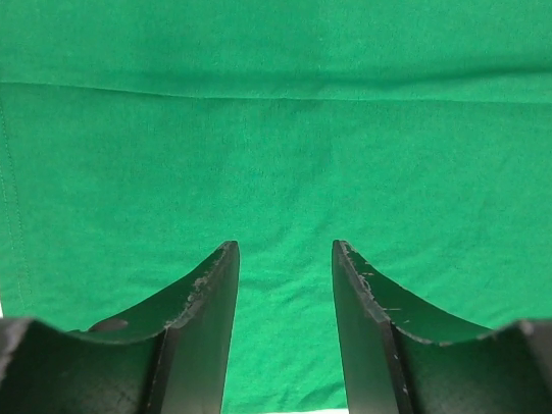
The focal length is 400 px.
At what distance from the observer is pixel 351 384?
11.1 centimetres

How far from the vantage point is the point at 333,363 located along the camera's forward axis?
295mm

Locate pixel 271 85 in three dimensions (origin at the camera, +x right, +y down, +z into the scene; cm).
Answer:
(-0.2, -6.9, 22.2)

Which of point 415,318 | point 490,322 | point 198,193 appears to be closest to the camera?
point 415,318

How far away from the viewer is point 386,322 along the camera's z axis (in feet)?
0.24

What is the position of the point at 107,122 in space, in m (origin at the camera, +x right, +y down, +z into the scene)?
(-0.095, -0.047, 0.224)

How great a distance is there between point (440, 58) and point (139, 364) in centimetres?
22.6

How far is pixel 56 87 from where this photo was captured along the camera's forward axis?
216 mm

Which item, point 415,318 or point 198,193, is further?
point 198,193

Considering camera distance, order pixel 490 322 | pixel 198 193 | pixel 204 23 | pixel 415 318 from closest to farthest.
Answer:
pixel 415 318 → pixel 204 23 → pixel 198 193 → pixel 490 322

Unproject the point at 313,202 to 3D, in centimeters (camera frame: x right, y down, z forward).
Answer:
(2.4, -0.3, 24.9)

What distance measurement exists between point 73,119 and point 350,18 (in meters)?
0.16

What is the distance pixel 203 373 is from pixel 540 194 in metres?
0.26

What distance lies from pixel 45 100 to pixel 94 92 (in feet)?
0.09

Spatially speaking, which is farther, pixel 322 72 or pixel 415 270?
pixel 415 270

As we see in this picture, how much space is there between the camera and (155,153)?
0.23m

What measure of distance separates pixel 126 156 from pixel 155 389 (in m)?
0.19

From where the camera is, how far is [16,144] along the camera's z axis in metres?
0.23

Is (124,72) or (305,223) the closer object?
(124,72)

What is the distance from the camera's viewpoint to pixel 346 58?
0.22 meters

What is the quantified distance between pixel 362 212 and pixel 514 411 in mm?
219

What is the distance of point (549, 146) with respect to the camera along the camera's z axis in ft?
0.80

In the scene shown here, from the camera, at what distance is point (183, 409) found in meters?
0.07
